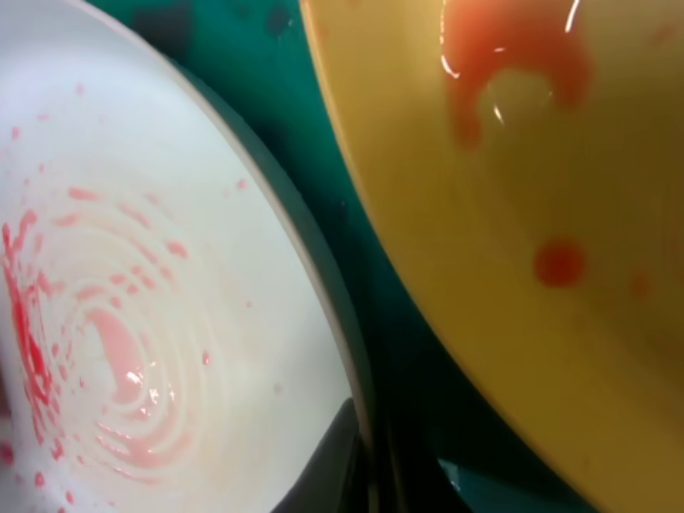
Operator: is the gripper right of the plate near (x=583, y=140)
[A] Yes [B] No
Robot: B
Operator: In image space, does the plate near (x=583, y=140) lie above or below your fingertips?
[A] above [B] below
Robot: A
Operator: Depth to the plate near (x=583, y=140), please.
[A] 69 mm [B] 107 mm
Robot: A
